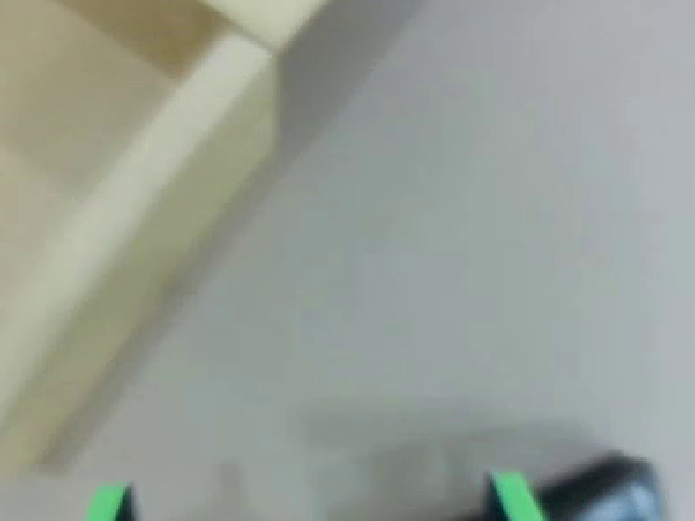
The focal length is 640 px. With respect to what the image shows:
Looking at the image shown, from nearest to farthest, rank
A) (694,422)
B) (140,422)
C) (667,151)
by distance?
1. (140,422)
2. (694,422)
3. (667,151)

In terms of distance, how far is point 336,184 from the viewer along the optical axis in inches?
11.14

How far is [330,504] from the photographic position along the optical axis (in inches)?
10.02

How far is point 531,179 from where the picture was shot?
0.30 metres

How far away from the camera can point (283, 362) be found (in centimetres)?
26.4

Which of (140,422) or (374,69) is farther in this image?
(374,69)

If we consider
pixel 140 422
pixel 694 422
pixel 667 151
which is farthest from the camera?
pixel 667 151

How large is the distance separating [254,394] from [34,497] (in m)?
0.11

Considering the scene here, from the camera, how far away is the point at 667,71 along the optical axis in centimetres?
32.2

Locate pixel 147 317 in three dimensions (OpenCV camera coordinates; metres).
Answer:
(-0.084, 0.023, 0.261)

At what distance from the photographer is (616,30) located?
12.71 inches

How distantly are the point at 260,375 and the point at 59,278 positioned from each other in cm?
10.8

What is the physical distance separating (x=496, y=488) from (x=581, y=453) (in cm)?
16.8

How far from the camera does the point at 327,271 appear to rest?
27.5cm

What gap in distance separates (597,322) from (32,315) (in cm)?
23.9

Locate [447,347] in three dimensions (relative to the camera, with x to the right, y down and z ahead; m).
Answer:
(0.044, 0.037, 0.274)

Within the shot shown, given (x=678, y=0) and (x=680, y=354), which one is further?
(x=678, y=0)

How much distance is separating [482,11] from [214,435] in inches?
9.66

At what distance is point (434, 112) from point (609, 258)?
0.11 m

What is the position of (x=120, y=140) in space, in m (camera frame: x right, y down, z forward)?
(-0.102, -0.056, 0.274)

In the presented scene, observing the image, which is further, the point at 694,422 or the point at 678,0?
the point at 678,0

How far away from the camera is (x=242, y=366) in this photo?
0.26 meters

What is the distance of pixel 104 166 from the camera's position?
27.1 cm
